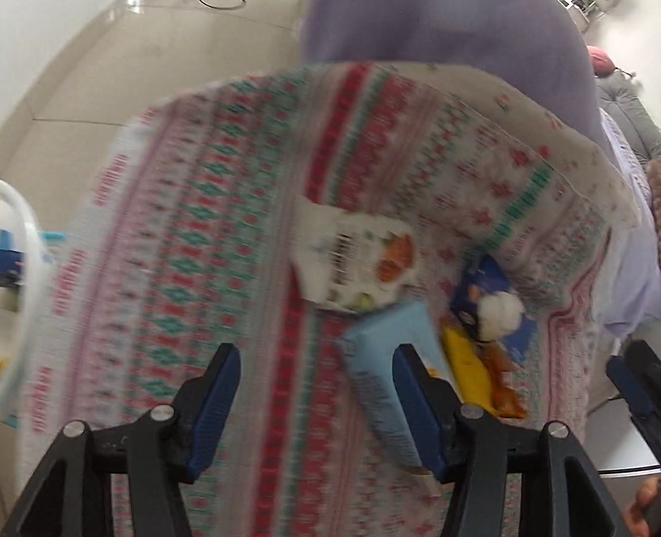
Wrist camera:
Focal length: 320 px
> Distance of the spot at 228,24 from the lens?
68.8 cm
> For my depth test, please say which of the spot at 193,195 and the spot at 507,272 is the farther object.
the spot at 507,272
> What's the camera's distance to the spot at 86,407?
11.2 cm
